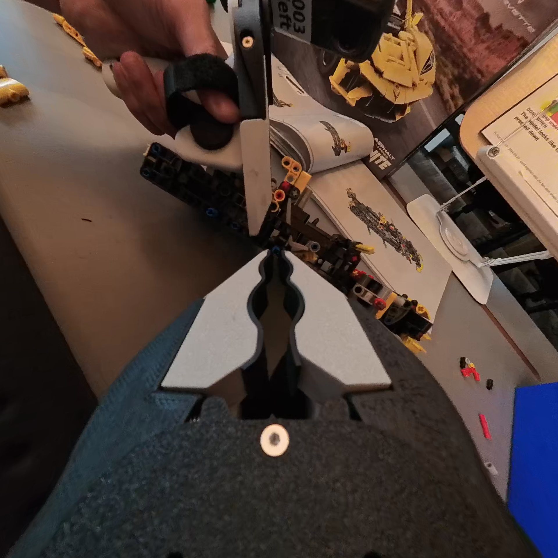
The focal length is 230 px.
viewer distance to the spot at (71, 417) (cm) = 10.8
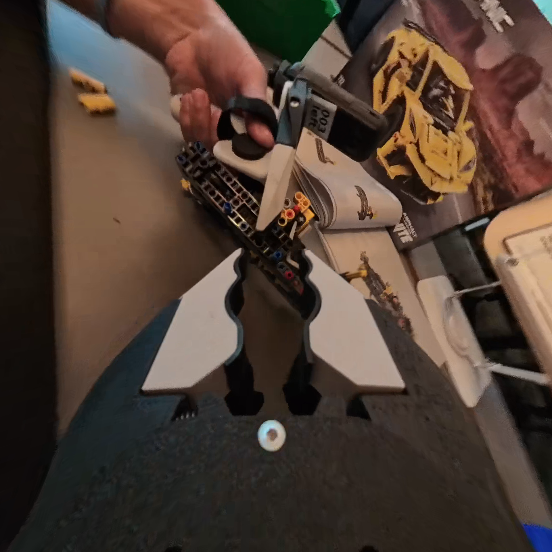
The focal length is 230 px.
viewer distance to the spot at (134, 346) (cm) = 7.4
